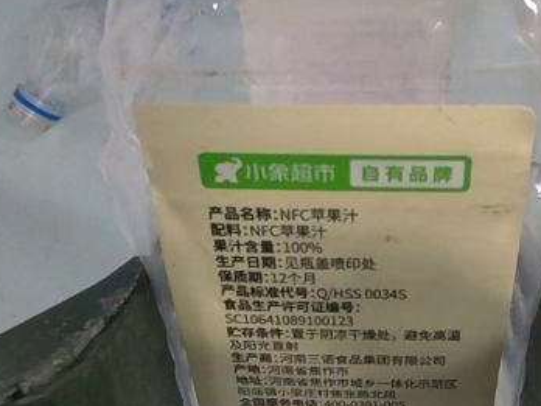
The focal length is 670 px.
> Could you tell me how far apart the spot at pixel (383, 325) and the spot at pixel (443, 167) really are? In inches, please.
1.1in or so.
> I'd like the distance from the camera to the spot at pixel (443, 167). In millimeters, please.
About 85mm.
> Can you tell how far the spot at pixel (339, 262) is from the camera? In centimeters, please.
About 9.6cm.
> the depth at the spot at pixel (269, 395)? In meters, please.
About 0.114m.
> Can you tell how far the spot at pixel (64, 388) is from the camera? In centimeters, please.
Depth: 8.0cm.
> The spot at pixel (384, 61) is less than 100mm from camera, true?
Yes.
